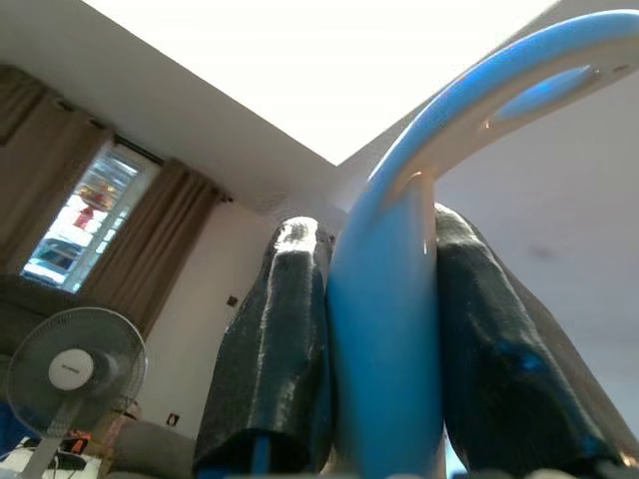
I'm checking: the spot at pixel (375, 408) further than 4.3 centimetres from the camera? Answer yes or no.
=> yes
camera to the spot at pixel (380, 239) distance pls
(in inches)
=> The depth is 2.7 inches.
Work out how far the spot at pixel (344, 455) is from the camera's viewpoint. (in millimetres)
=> Roughly 66 millimetres.
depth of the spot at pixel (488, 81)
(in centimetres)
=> It's roughly 6.3 centimetres from the lens.
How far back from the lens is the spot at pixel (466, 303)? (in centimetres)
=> 6.2 centimetres.
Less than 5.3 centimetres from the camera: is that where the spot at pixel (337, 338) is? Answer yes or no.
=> no
